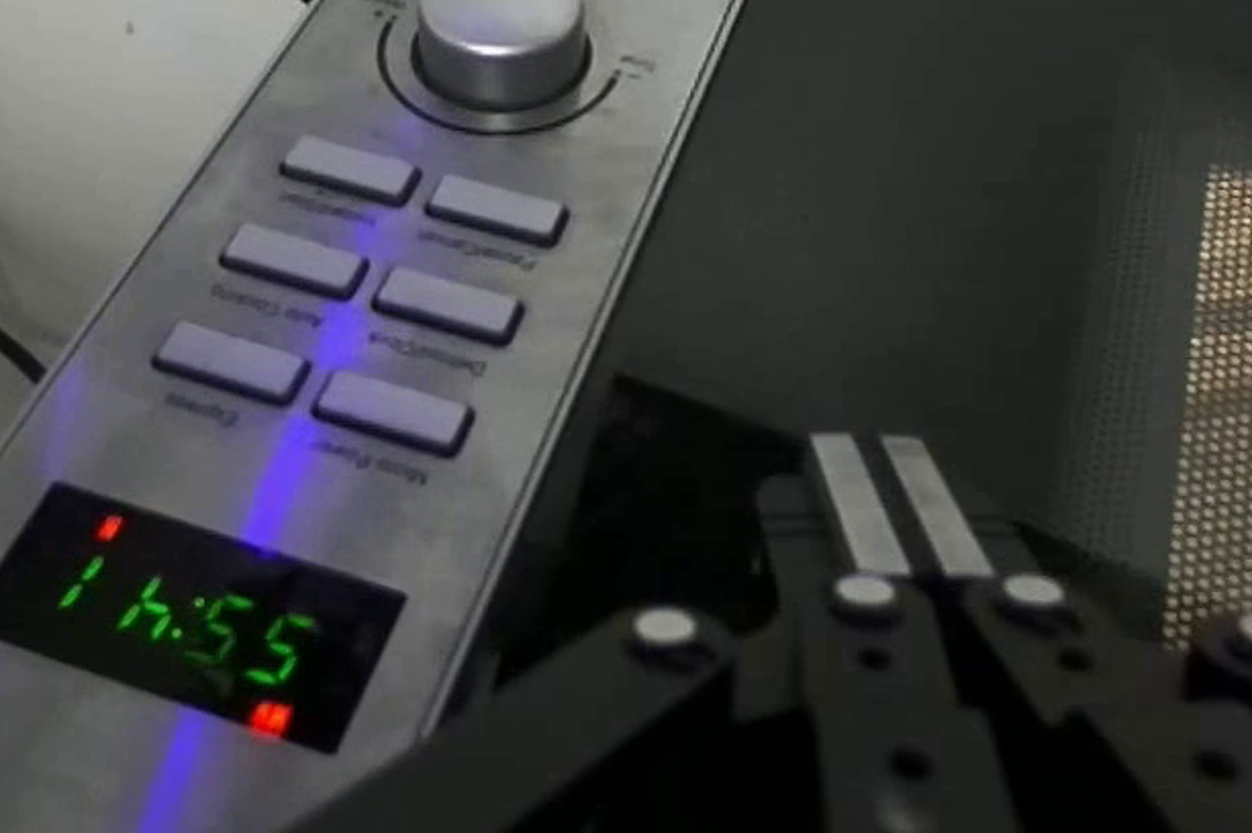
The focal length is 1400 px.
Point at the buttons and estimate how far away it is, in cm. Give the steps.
Pixel: (295, 260)
Endpoints: (229, 243), (357, 279)
Span in pixels = √((357 - 229)² + (279 - 243)²) = 133 px
Actual span ≈ 2.2 cm
Distance from the camera = focal length · actual span / span in pixels = 1400 · 2.2 / 133 = 23.2 cm
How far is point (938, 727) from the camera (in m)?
0.100
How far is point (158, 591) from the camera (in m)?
0.195
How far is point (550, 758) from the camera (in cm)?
10.2
